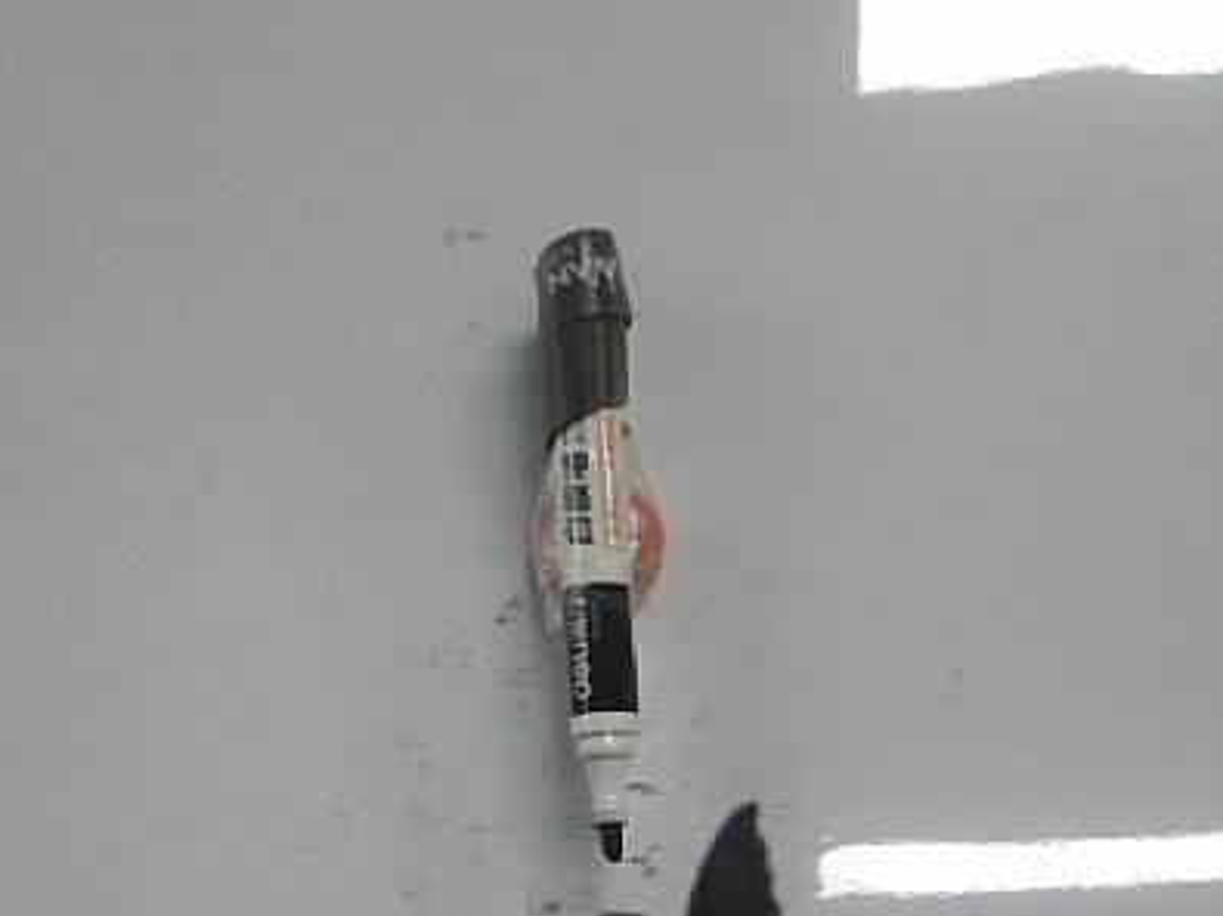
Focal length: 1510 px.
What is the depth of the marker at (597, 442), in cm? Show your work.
Real size ≈ 13.2 cm
Opposite edges: (597, 230), (597, 837)
Apparent size = 837 - 230 = 607 px
Distance = focal length × real size / apparent size = 1510 × 13.2 / 607 = 32.8 cm
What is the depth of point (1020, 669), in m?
0.342
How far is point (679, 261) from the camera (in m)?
0.362
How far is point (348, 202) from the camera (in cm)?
36.5
